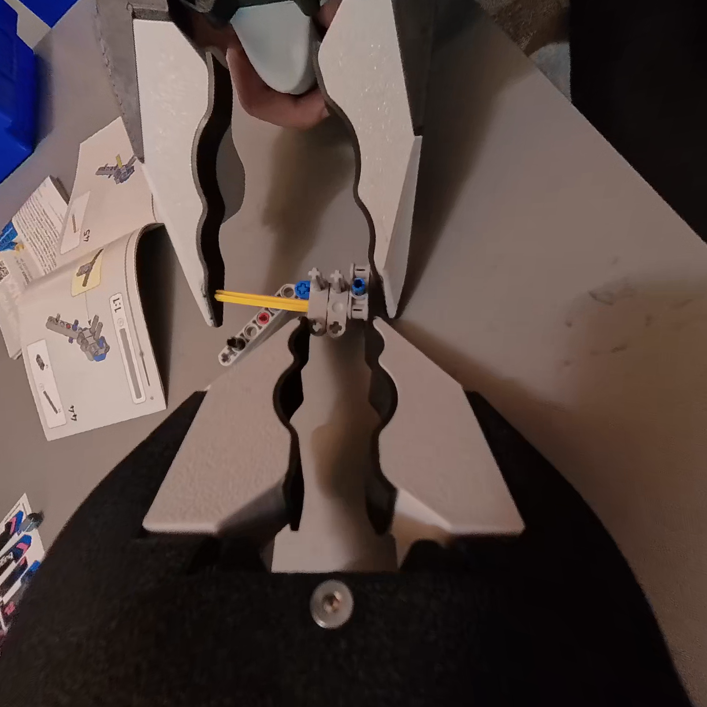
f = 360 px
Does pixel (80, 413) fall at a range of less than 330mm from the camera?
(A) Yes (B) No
A
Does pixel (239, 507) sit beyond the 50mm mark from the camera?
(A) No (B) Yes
B
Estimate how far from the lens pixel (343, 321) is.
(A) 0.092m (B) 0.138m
B
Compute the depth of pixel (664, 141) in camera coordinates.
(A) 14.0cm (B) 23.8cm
A
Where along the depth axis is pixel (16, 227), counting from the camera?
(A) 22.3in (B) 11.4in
B
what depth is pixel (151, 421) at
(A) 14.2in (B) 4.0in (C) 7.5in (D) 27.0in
C
